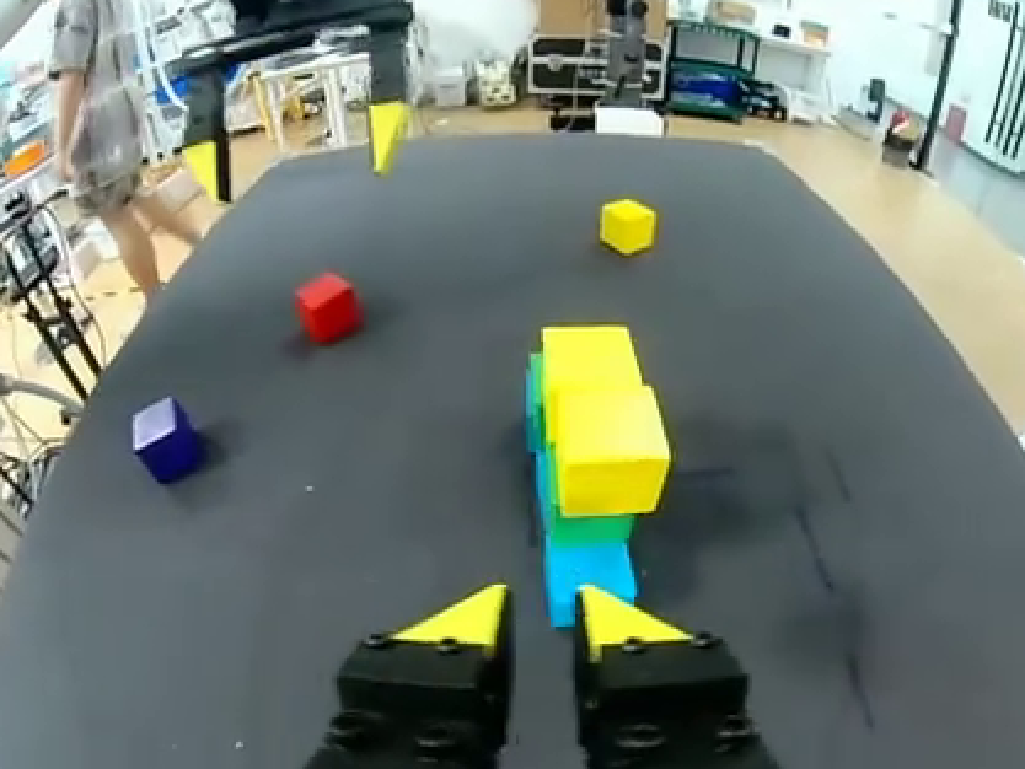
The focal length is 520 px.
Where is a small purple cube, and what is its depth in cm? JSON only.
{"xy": [165, 443], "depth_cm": 21.6}
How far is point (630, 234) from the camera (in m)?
0.381
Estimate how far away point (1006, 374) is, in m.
1.495
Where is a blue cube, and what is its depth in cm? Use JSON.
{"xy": [576, 566], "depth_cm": 18.2}
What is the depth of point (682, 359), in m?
0.307
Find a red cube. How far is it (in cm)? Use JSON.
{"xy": [330, 308], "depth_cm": 30.1}
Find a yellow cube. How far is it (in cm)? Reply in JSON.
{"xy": [613, 455], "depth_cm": 14.4}
